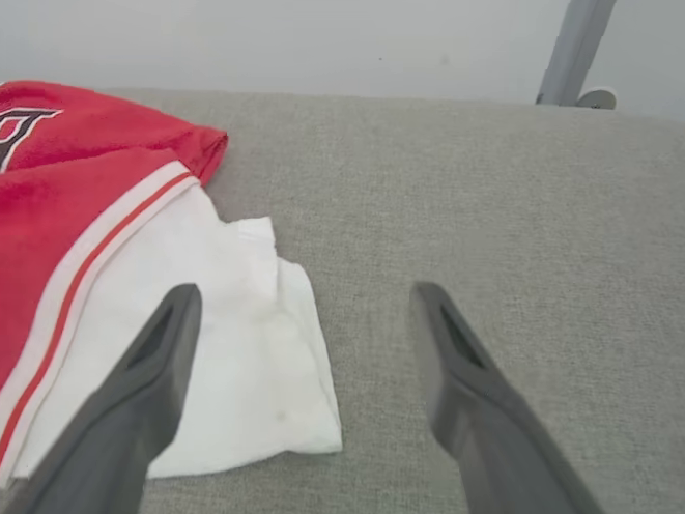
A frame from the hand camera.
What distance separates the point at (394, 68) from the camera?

roughly 53.2 cm

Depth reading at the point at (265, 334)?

roughly 22.3 cm

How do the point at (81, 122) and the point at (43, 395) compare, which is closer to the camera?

the point at (43, 395)

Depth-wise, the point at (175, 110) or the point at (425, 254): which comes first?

the point at (425, 254)

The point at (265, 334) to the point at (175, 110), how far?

roughly 20.5 cm

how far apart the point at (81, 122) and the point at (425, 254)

roughly 19.0 cm

